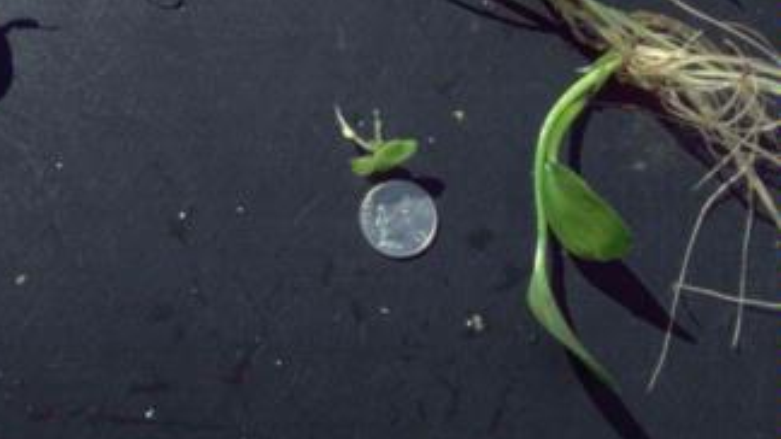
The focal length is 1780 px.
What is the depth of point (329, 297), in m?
0.398
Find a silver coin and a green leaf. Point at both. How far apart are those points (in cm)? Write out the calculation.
Silver coin: at (398, 218), depth ≈ 40.1 cm
Green leaf: at (558, 319), depth ≈ 38.4 cm
Difference in the image plane ≈ 3.9 cm
Depth difference = 40.1 - 38.4 = 1.7 cm
Distance = sqrt(difference in the image plane^2 + depth difference^2) = sqrt(3.9^2 + 1.7^2) = 4.3 cm
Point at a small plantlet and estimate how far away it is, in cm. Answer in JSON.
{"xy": [374, 148], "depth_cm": 39.8}
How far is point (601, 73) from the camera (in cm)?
40.1
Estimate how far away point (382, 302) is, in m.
0.399
